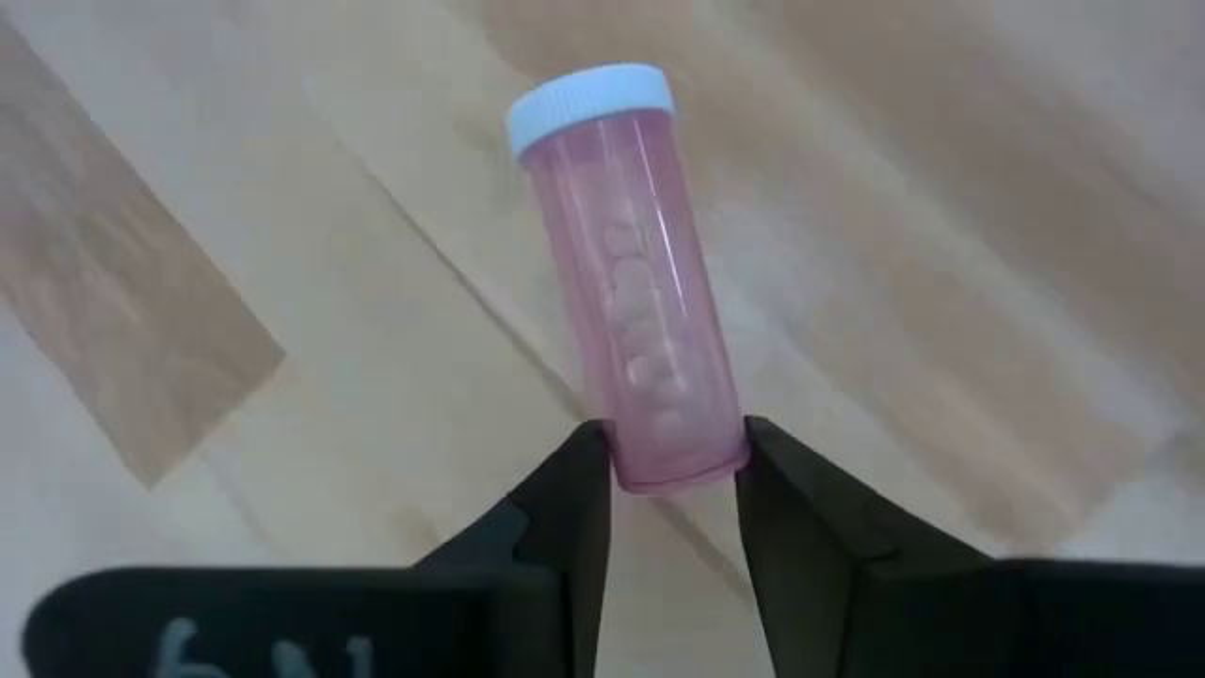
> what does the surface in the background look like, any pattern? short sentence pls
It has a wood-plank look with mixed light and darker brown patches.
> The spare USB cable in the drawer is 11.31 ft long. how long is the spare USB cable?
11.31 ft
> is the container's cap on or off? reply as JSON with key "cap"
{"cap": "on"}
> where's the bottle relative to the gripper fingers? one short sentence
Its bottom end is between the tips of the two black gripper fingers.
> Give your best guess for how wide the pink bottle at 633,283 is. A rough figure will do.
Probably around 1 inch.
